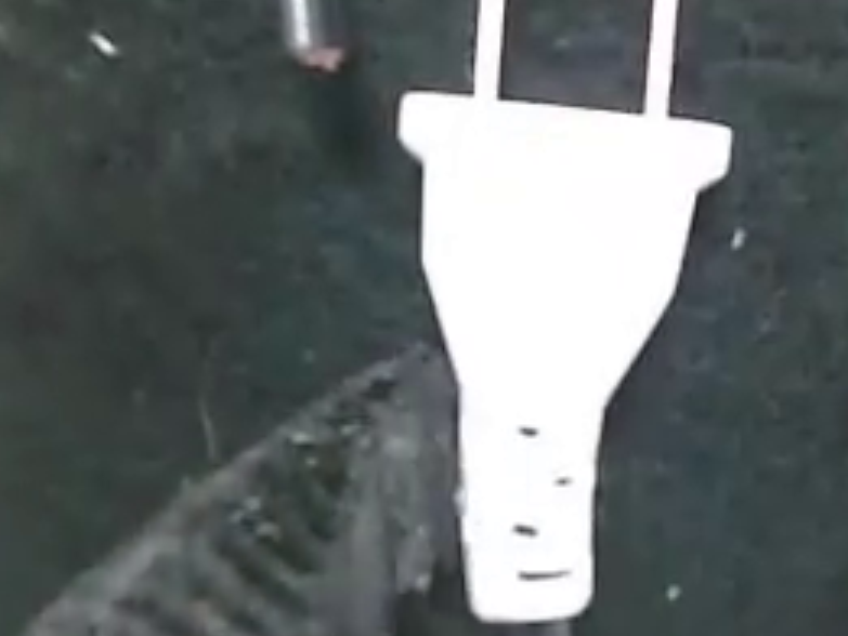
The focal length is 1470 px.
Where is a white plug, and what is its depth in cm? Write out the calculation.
Pixel: (560, 206)
Edge pixels: (427, 274), (688, 237)
Span in the image = √((688 - 427)² + (274 - 237)²) = 264 px
True span ≈ 2.0 cm
Depth = focal length × true span / span in the image = 1470 × 2.0 / 264 = 11.1 cm
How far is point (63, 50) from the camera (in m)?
0.12
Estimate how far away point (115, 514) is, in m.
0.13
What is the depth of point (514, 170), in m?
0.11
